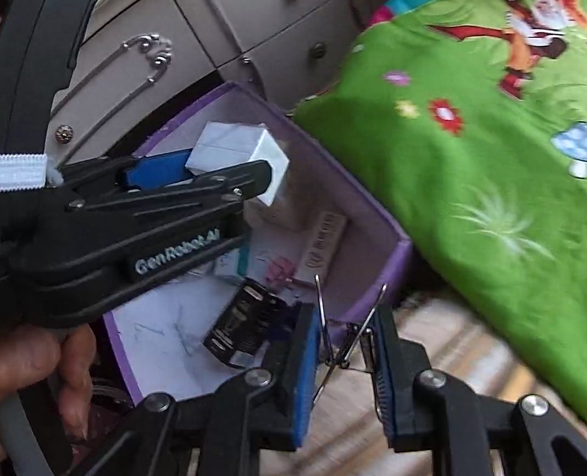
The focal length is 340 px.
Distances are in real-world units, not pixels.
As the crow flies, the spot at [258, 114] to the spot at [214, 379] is 11.3 inches.
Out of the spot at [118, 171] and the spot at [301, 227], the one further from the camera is the spot at [301, 227].
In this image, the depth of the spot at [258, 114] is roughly 13.8 inches.
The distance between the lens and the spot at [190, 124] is 15.2 inches.
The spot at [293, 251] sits 13.9 inches from the camera.
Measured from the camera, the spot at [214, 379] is 13.0 inches away.
